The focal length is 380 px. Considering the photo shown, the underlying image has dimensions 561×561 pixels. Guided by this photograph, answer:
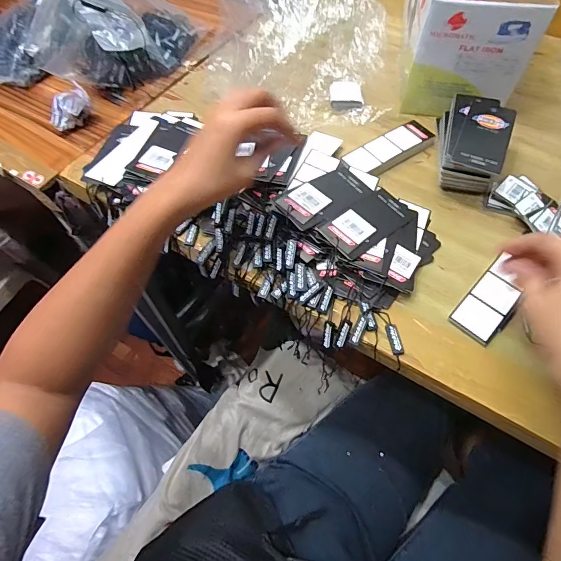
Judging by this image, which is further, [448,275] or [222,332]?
[222,332]

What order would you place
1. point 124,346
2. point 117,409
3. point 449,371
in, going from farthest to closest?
point 124,346
point 117,409
point 449,371

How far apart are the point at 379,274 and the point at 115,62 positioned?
18.67 inches

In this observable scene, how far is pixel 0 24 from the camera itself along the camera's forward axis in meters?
0.569

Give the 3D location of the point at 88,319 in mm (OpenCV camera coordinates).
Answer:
(-156, 32, 309)

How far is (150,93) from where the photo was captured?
0.549 meters

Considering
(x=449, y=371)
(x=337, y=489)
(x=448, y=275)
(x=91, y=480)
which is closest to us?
(x=449, y=371)

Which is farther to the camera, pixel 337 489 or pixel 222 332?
pixel 222 332

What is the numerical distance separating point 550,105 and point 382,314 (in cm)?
41.2

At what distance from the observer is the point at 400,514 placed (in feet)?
1.510

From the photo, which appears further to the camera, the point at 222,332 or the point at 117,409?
the point at 222,332

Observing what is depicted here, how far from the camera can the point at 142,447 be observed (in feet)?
2.406

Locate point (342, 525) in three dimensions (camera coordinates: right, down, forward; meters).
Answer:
(0.067, 0.265, 0.413)

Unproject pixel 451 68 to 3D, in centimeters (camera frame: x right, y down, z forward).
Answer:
(20.0, -24.7, 44.5)

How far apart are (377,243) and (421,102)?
23.2 cm

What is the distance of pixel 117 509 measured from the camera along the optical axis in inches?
24.20

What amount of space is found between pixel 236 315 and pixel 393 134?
0.891 m

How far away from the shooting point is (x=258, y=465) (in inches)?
19.88

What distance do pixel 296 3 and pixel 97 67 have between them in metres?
0.285

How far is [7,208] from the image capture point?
83.0 centimetres

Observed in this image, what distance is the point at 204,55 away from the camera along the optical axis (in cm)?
58.2

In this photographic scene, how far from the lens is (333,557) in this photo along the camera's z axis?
40.0cm

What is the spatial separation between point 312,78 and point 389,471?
0.498 metres
